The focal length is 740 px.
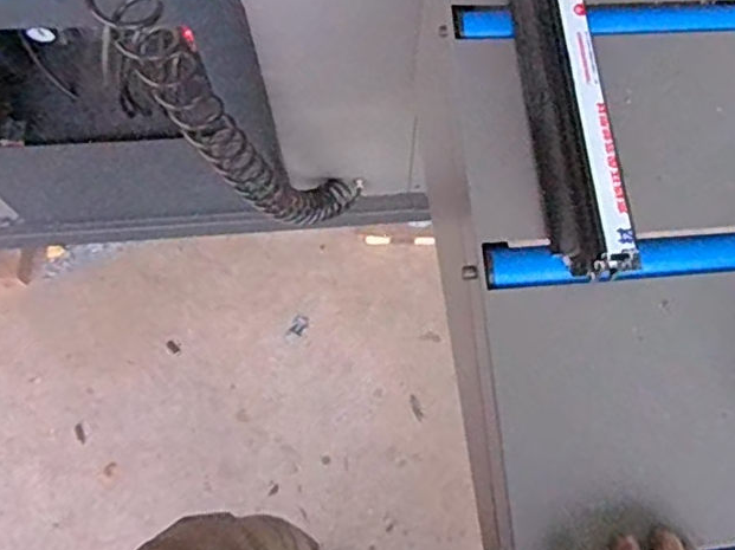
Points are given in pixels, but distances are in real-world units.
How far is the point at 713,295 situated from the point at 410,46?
0.582m

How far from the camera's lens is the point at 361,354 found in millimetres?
1578

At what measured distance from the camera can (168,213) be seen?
141.5cm

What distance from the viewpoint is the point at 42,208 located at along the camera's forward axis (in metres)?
1.343

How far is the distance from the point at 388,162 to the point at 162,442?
0.714 m

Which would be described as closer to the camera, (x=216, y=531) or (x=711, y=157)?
(x=711, y=157)

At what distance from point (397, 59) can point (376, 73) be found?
0.137ft

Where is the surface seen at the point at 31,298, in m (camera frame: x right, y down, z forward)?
(-0.671, 0.037, 1.623)

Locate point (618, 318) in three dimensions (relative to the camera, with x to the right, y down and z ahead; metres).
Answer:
(0.217, 0.036, 0.622)

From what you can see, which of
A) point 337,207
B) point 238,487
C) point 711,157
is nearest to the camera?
point 711,157

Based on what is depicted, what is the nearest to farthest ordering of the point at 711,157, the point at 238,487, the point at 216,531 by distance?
the point at 711,157, the point at 216,531, the point at 238,487

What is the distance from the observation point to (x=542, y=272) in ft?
2.016

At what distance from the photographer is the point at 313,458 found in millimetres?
1528

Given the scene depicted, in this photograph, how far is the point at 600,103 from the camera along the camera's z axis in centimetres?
58.5

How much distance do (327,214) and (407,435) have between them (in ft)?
1.575

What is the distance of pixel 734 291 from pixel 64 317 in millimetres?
1369

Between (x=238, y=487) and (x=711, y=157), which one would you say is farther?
(x=238, y=487)

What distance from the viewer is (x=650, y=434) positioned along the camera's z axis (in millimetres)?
572

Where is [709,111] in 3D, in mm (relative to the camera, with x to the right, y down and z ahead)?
(326, -155, 659)

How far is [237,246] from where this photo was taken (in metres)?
1.649

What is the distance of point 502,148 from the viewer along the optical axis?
4.101 ft

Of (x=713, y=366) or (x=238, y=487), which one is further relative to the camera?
(x=238, y=487)

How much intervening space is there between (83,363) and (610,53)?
1281 millimetres
